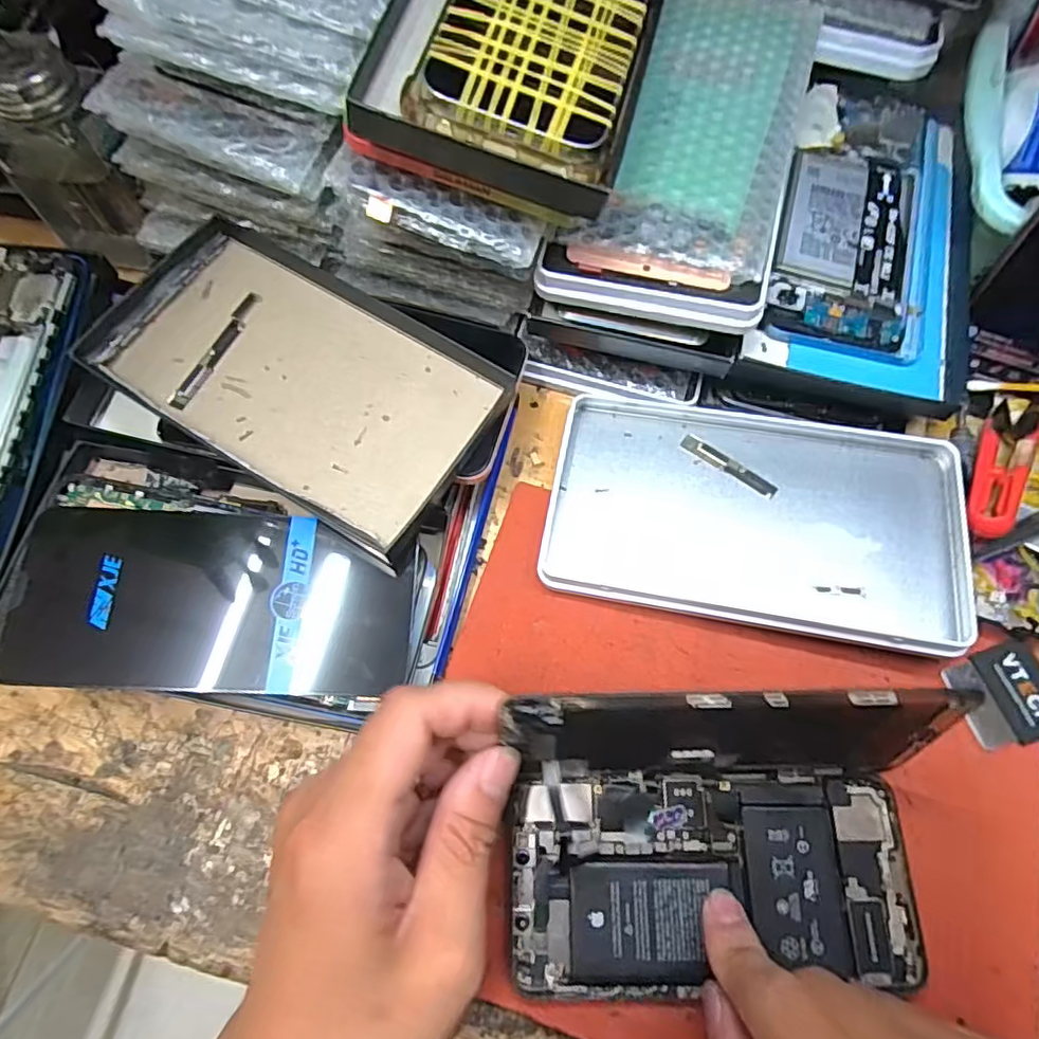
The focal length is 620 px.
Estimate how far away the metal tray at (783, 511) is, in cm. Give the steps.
Opposite edges: (550, 494), (972, 563)
Actual span across the view ≈ 20.0 cm
Apparent span = √((972 − 550)² + (563 − 494)²) = 428 px
Distance from the camera = focal length × actual span ÷ apparent span = 620 × 20.0 ÷ 428 = 29.0 cm
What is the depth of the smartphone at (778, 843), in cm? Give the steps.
Opposite edges: (501, 713), (977, 704)
Actual span across the view ≈ 16.2 cm
Apparent span = √((977 − 501)² + (713 − 704)²) = 476 px
Distance from the camera = focal length × actual span ÷ apparent span = 620 × 16.2 ÷ 476 = 21.1 cm
